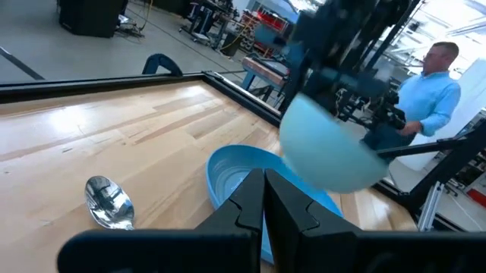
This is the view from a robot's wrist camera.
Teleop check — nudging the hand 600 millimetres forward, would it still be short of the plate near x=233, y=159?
No.
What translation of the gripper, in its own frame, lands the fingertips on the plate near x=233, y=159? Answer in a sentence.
Using the gripper's own axes, the move from the fingertips to the plate near x=233, y=159 is 3.1 centimetres to the left, 12.7 centimetres down and 29.5 centimetres forward.
